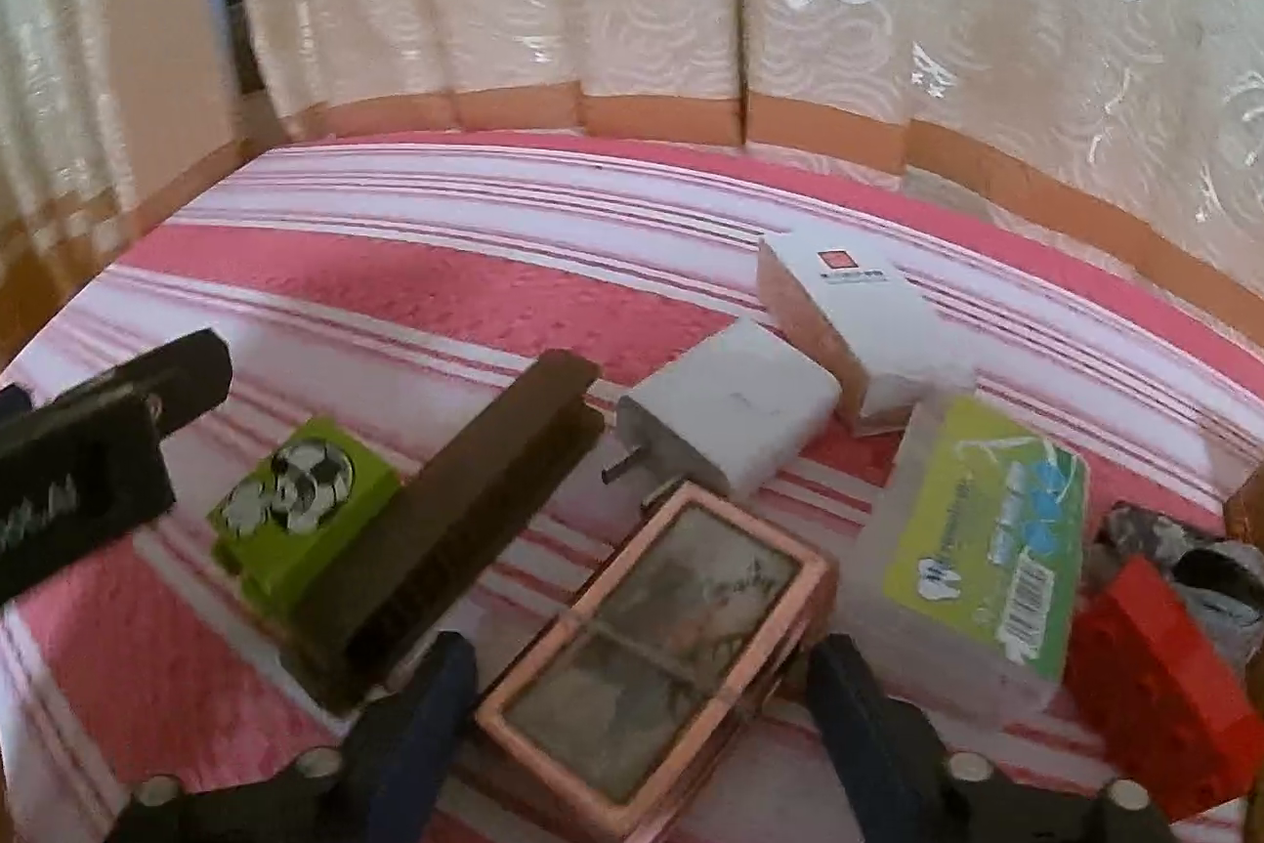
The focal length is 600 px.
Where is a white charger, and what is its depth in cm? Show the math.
Position in the image: (732, 421)
Edges: (663, 366), (764, 481)
Apparent span = √((764 − 663)² + (481 − 366)²) = 153 px
Actual span ≈ 3.8 cm
Depth = focal length × actual span ÷ apparent span = 600 × 3.8 ÷ 153 = 14.9 cm
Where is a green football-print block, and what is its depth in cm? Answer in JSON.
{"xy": [302, 509], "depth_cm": 11.0}
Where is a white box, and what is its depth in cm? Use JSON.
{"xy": [859, 314], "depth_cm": 16.1}
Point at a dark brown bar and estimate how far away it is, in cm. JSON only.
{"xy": [458, 528], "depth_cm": 11.9}
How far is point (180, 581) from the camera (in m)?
0.133
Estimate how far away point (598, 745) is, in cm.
9.6
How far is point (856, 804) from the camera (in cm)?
8.5
